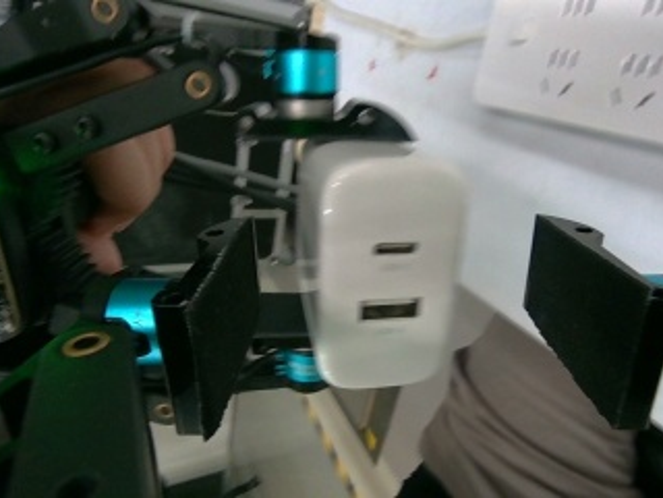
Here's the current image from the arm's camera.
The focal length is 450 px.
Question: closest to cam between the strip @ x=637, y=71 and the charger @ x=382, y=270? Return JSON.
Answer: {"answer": "charger"}

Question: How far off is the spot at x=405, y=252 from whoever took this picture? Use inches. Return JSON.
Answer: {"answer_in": 3.5}

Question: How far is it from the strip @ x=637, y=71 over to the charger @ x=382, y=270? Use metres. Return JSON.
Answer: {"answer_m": 0.186}

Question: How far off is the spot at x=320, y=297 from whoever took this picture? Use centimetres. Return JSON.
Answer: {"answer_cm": 9.2}

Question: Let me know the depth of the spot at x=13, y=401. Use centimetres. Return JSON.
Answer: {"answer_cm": 6.4}

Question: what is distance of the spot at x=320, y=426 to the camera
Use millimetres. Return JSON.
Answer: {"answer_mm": 2174}

